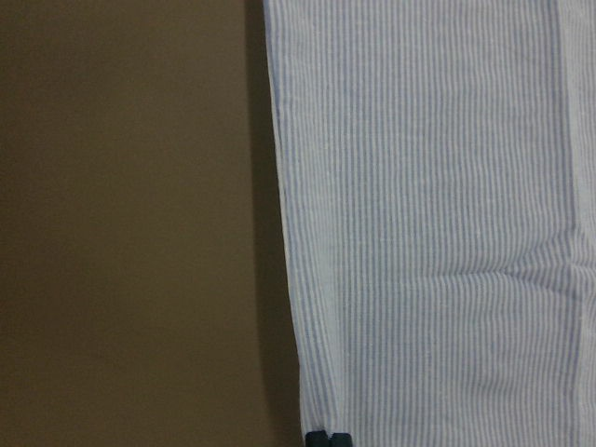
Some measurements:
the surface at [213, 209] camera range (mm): 158
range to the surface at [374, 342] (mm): 164
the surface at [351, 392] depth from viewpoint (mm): 162
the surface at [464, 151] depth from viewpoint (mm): 175
